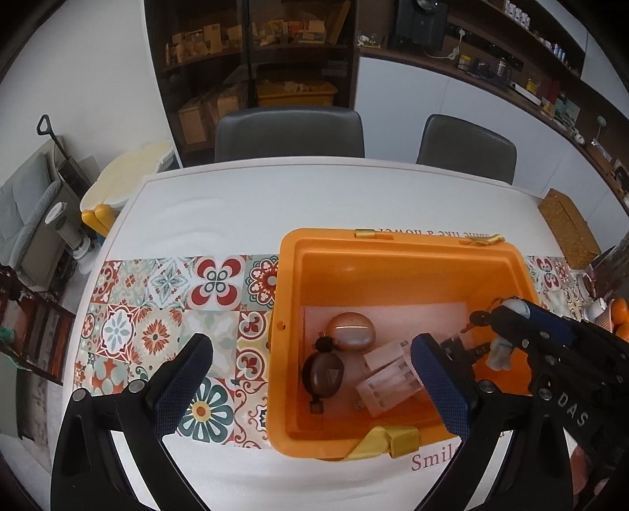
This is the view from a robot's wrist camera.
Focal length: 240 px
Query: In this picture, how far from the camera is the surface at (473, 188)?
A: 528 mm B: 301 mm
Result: A: 528 mm
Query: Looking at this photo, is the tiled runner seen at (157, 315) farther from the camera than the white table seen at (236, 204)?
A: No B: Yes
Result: A: No
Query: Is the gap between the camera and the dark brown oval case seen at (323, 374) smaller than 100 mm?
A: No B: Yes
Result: A: No
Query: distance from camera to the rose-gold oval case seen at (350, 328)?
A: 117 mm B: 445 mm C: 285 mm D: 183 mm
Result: C: 285 mm
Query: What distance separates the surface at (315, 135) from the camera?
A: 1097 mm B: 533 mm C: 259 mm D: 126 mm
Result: B: 533 mm
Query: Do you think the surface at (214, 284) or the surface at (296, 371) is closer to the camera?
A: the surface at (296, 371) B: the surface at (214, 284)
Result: A: the surface at (296, 371)
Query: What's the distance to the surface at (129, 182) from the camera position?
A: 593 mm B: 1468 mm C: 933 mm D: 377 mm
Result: C: 933 mm
